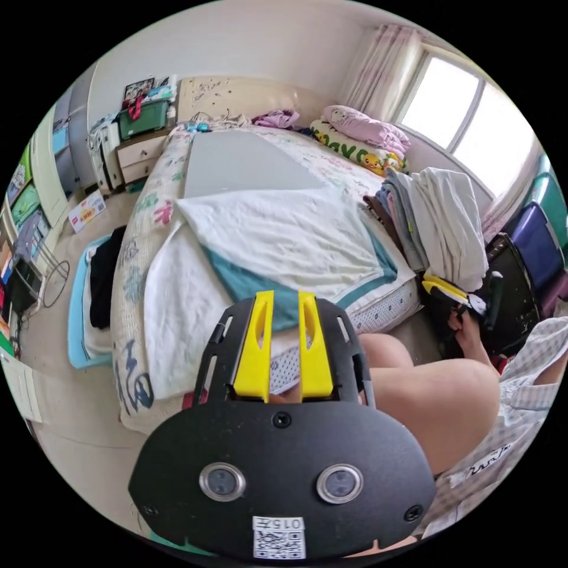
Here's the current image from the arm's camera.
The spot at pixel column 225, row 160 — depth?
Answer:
Around 49.8 centimetres.
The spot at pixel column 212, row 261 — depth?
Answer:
Around 23.6 centimetres.
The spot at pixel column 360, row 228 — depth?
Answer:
Around 37.1 centimetres.
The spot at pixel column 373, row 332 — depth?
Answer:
Around 29.0 centimetres.
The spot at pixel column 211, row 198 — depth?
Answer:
Around 29.5 centimetres.
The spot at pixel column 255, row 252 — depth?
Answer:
Around 26.1 centimetres.
